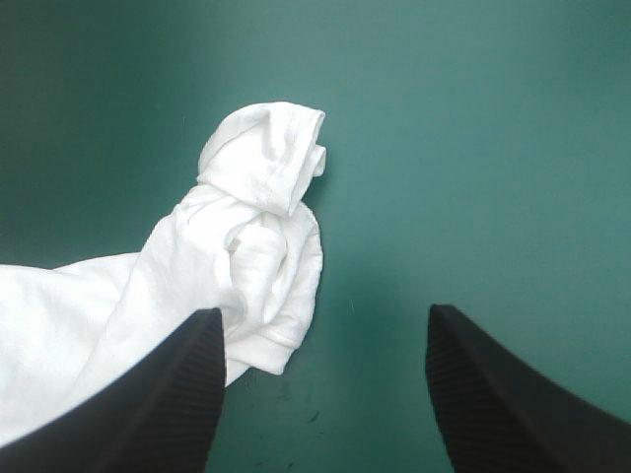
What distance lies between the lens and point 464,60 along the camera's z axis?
0.329 m

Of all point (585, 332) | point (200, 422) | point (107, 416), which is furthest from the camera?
point (585, 332)

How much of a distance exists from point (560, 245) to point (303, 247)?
0.530 ft

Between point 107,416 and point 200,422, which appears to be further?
point 200,422

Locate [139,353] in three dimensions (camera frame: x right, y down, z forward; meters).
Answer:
(-0.112, 0.089, 0.314)

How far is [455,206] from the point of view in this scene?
0.317m

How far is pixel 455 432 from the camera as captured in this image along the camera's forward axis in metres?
0.101

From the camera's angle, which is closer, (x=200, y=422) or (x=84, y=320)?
(x=200, y=422)

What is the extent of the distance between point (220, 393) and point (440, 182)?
23.6cm

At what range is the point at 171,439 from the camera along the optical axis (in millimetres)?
85

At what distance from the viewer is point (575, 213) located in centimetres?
31.0

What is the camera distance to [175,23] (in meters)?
0.348

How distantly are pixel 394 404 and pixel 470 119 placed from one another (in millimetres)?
189

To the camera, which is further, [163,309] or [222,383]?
[163,309]

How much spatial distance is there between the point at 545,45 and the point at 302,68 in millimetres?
163

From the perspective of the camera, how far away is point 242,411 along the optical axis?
310 mm

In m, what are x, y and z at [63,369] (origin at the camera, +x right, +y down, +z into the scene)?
(-0.162, 0.100, 0.318)

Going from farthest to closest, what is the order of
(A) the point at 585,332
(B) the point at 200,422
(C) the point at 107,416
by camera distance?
(A) the point at 585,332
(B) the point at 200,422
(C) the point at 107,416

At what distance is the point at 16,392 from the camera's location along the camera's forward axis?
31.6 centimetres

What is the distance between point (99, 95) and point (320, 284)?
0.672 feet

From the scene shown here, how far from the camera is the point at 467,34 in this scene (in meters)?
0.331

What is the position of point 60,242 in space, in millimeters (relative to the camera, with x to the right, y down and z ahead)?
(-172, 20, 333)

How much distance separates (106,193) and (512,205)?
0.270 metres
